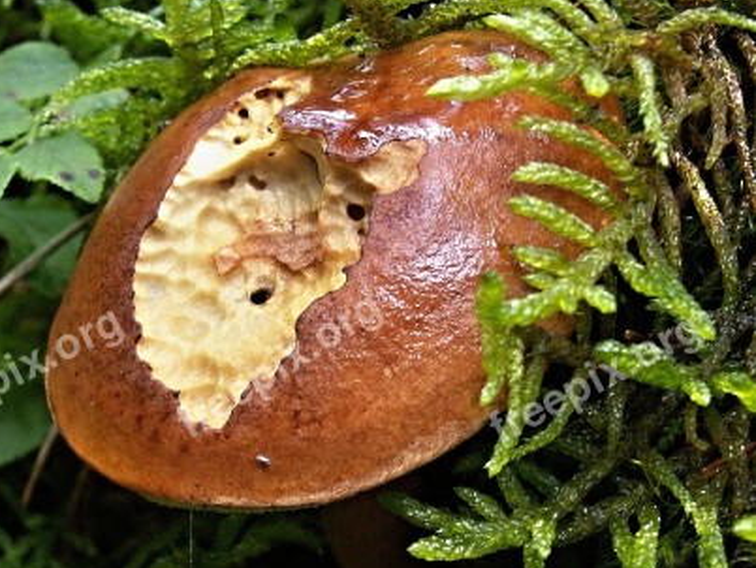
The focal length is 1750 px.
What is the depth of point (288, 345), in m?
0.200
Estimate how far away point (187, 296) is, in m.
0.212
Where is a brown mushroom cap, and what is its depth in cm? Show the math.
Position in the image: (299, 281)
Endpoints: (96, 469), (533, 55)
Apparent span = √((533 - 96)² + (469 - 55)²) = 602 px
Actual span ≈ 7.0 cm
Distance from the camera = focal length · actual span / apparent span = 1750 · 7.0 / 602 = 20.3 cm
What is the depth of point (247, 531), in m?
0.275
